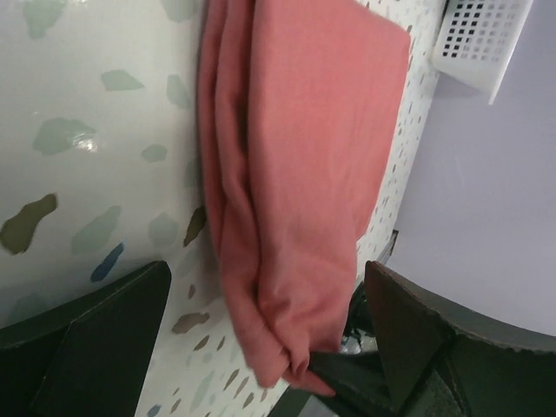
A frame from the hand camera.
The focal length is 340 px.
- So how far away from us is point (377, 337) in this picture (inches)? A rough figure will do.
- Approx. 5 in.
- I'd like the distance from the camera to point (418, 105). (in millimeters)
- Approx. 573 mm.
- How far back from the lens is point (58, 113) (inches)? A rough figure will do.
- Approx. 4 in.
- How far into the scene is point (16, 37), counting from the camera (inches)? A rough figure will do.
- Approx. 3 in.
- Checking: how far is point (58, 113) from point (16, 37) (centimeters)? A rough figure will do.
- Approx. 2 cm.
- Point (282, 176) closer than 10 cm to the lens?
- No.
